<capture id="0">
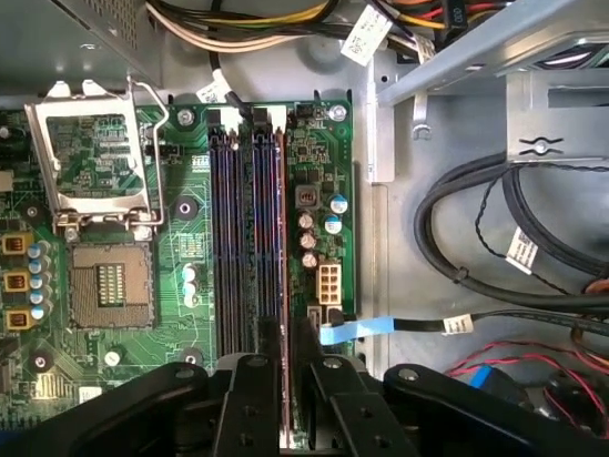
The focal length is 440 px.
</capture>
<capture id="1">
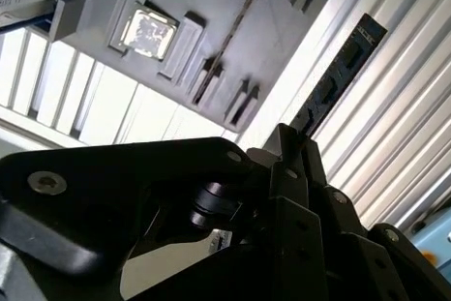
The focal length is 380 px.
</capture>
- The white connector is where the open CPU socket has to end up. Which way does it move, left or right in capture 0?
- right
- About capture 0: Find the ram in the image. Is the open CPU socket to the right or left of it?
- left
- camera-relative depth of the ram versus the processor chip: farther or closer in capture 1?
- closer
